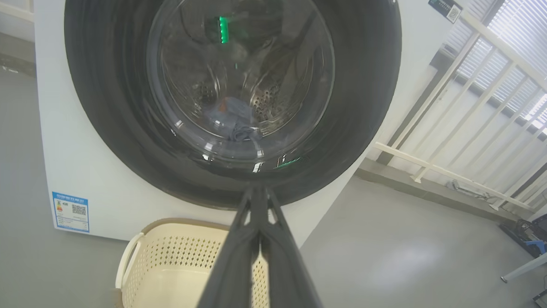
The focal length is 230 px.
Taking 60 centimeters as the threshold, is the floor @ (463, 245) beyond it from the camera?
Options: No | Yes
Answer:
Yes
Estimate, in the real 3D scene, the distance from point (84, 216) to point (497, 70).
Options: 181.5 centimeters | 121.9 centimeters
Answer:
181.5 centimeters
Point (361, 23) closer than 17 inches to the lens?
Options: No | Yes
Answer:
Yes
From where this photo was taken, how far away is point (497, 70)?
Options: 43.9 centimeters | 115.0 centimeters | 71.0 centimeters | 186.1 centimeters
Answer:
115.0 centimeters
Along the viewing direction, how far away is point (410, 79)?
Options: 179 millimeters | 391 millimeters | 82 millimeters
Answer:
391 millimeters
